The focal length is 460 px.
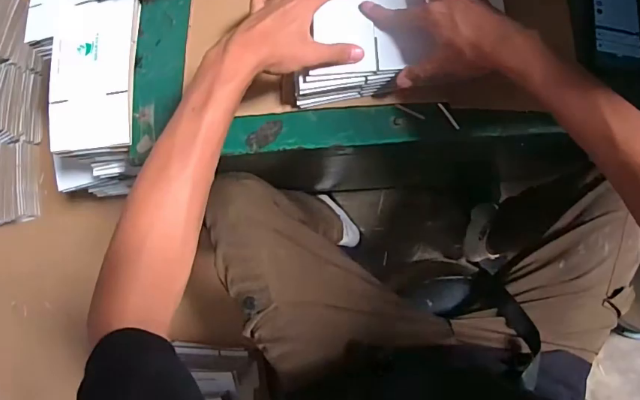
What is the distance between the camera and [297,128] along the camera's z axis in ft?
1.797

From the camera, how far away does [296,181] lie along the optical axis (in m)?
1.135

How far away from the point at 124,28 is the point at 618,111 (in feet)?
2.038

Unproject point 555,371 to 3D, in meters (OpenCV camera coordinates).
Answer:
(0.284, 0.219, 0.489)

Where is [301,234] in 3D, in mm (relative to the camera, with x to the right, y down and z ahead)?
(-25, 47, 633)

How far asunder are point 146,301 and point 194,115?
15.9cm

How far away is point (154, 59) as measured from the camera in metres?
0.603

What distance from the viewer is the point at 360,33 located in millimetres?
473

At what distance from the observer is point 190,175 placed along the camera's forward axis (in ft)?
1.212

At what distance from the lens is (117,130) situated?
1.936 feet

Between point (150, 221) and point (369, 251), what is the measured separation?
87.2 cm

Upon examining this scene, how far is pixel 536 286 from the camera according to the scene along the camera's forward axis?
558mm

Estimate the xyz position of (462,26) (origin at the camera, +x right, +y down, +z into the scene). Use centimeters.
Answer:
(12.8, -15.9, 38.5)

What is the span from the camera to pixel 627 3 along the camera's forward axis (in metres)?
0.459

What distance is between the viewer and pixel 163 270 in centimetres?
34.1
